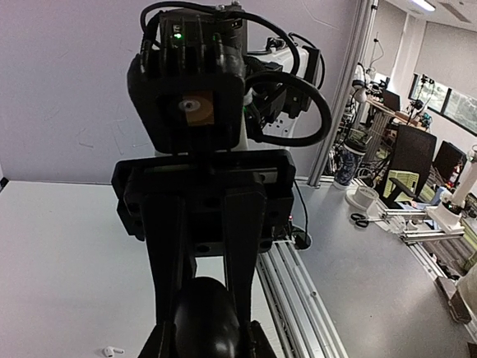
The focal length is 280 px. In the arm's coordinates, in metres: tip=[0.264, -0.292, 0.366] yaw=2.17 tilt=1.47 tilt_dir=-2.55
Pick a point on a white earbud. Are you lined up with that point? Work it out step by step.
White earbud: at (108, 351)
Going straight down, the gripper lands at: (205, 337)
Offset right in the picture: about -0.123 m
Offset up in the picture: about 0.144 m, after correcting for the viewing angle (in raw pixels, the point is below the landing spot)
Picture right, in the arm's axes = (cos(yaw), sin(yaw)) = (cos(2.17), sin(2.17)) = (-0.564, 0.826)
Picture up, in the arm's axes = (-sin(yaw), cos(yaw)) = (-0.826, -0.564)
Move = offset right * picture right + offset up * picture up = -0.123 * (-0.564, 0.826) + 0.144 * (-0.826, -0.564) = (-0.050, -0.183) m
Target = tip + move = (0.264, -0.292) + (-0.050, -0.183) = (0.214, -0.475) m
Length of the move = sqrt((-0.050)^2 + (-0.183)^2) = 0.190 m
Lined up (within 0.02 m)? 0.190 >= 0.02, so no
